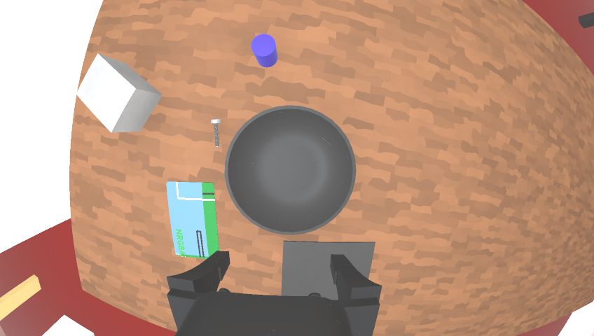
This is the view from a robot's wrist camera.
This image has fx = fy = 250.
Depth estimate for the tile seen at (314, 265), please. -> Close to 252 mm.
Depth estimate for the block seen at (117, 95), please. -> Close to 173 mm.
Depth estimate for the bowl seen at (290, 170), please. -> Close to 234 mm.
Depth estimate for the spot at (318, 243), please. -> Close to 248 mm.
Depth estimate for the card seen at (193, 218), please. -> Close to 242 mm.
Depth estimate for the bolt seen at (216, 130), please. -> Close to 224 mm.
